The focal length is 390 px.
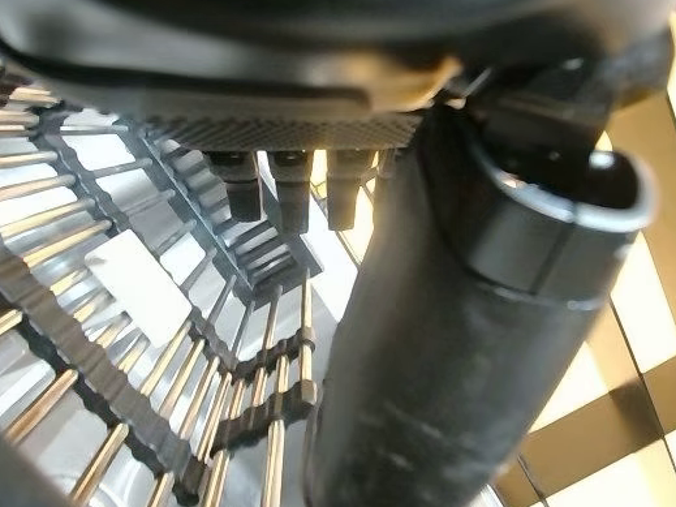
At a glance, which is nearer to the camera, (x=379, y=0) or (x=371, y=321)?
(x=379, y=0)

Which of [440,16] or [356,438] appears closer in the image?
[440,16]

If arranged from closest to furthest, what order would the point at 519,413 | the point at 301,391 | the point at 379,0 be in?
the point at 379,0
the point at 519,413
the point at 301,391

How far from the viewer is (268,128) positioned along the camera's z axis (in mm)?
73

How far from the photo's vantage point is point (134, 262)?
25.9 centimetres

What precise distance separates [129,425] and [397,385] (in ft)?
0.602

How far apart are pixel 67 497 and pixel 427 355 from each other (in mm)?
70

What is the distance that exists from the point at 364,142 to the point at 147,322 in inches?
8.50

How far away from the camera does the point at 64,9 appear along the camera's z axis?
4.5 cm

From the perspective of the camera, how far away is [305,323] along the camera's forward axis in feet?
1.011

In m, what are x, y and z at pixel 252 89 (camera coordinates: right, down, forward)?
(-0.012, -0.023, 0.055)

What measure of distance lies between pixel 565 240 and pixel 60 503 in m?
0.090

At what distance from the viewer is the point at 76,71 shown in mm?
53

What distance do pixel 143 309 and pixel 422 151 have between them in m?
0.239

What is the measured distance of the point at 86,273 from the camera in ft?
0.745

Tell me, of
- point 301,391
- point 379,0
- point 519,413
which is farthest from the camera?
point 301,391

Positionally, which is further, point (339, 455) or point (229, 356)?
point (229, 356)

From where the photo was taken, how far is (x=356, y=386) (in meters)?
0.072

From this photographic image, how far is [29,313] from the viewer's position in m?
0.178

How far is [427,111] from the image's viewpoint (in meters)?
0.061

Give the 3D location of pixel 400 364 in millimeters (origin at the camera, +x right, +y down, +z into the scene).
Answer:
(10, 18, 64)

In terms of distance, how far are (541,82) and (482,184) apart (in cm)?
1.8

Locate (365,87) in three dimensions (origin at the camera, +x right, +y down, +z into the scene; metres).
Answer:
(0.004, -0.023, 0.056)
